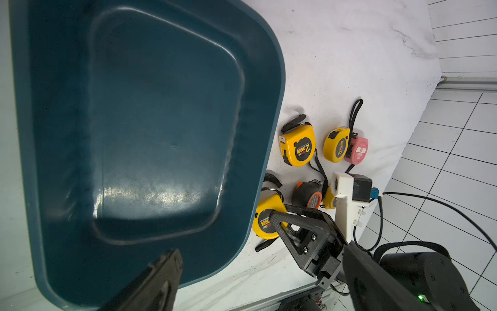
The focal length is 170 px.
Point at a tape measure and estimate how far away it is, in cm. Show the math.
Position in the image: (297, 138)
Edges: (292, 120), (303, 165)
Size in the image = √((303 − 292)² + (165 − 120)²) = 46 px
True size ≈ 6.9 cm
Distance from the camera = focal length × true size / size in the image = 170 × 6.9 / 46 = 25.5 cm
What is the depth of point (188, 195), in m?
0.22
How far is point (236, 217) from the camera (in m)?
0.22
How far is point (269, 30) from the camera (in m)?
0.14
